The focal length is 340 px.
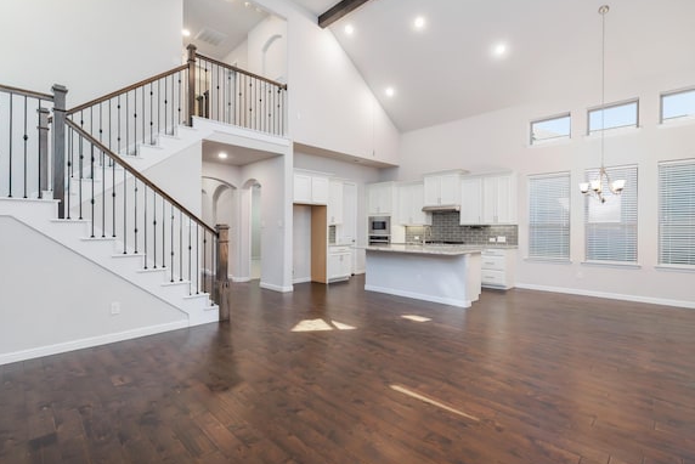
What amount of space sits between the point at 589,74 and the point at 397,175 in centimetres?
485

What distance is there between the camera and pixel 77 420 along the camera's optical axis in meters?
2.26

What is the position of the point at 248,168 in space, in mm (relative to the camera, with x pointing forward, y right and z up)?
(7775, -2289, 1474)

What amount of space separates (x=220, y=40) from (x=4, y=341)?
7.88 meters

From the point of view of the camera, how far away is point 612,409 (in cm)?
247

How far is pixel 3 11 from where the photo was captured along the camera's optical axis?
4.69 metres

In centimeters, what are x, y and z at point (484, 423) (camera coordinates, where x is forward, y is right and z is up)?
(228, 92, -129)

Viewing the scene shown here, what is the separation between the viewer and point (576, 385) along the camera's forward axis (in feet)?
9.35

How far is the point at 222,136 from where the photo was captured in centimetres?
580

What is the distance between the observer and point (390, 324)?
456cm

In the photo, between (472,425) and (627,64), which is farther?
(627,64)

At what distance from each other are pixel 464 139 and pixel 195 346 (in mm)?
7525

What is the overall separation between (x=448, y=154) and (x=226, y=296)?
21.7ft

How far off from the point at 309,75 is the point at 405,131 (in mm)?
3483

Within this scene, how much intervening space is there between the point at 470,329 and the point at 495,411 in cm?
201

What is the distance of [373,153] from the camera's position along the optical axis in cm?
900

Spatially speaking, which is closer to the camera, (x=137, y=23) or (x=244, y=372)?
(x=244, y=372)

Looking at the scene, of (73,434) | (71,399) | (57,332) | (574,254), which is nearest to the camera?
(73,434)

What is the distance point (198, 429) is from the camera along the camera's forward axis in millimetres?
2168

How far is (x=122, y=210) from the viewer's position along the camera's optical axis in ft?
15.4

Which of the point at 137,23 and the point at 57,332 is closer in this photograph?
the point at 57,332

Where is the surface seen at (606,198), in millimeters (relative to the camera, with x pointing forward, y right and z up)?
(6519, 4984, 643)

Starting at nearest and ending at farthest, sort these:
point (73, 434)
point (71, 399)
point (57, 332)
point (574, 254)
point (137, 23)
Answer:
point (73, 434), point (71, 399), point (57, 332), point (137, 23), point (574, 254)
